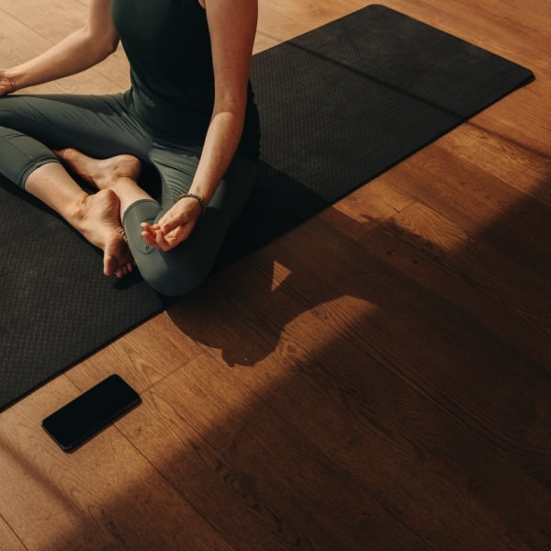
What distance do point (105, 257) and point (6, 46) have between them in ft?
4.78

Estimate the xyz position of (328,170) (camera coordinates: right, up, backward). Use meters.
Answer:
(0.17, 0.33, -2.29)

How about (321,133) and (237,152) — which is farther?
(321,133)

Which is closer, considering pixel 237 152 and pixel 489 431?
pixel 489 431

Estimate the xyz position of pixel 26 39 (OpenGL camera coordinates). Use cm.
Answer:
(-99, 94, -292)

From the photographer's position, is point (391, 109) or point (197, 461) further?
point (391, 109)

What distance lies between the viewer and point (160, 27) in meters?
1.77

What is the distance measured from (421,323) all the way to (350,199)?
0.52 metres

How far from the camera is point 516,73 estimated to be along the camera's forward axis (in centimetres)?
274

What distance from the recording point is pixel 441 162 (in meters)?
2.35

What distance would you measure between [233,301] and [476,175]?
0.93 meters

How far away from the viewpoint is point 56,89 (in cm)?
264

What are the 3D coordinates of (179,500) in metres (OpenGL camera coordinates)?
(-0.19, -0.46, -1.48)

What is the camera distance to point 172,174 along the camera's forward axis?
1.95 meters

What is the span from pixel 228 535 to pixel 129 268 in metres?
0.77

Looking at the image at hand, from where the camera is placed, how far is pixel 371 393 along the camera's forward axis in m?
1.68

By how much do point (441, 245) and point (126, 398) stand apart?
3.18 feet

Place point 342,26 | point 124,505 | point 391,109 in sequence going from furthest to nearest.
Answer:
point 342,26
point 391,109
point 124,505

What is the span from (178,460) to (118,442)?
0.14 meters

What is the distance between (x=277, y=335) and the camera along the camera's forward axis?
1.80 metres

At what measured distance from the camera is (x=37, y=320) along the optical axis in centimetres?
182

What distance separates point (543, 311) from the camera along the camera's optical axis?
73.7 inches

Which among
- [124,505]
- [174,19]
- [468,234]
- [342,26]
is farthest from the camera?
[342,26]
